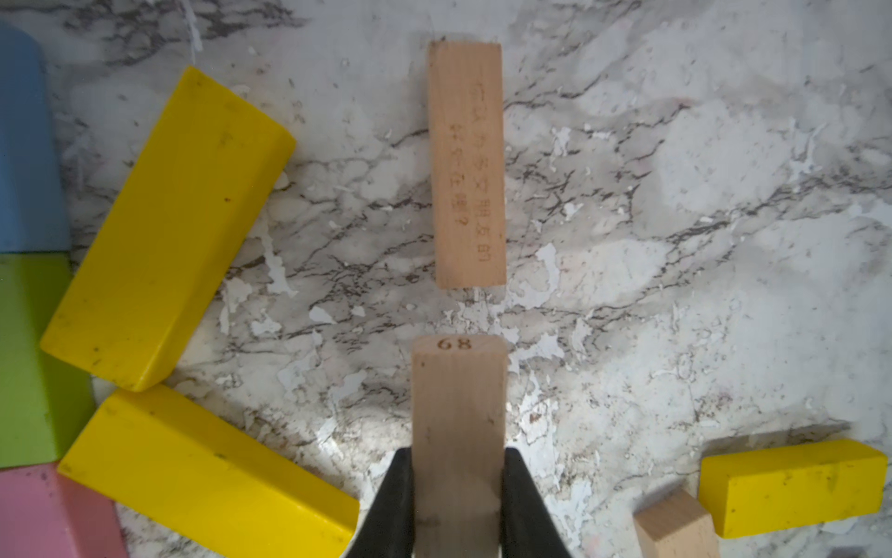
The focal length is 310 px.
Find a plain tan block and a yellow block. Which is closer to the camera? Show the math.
Plain tan block: at (673, 528), depth ≈ 13.9 cm
Yellow block: at (190, 200), depth ≈ 9.4 cm
Depths: 9.4 < 13.9
Closer: yellow block
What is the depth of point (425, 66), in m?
0.112
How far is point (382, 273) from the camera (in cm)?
12.0
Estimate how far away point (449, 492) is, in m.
0.076
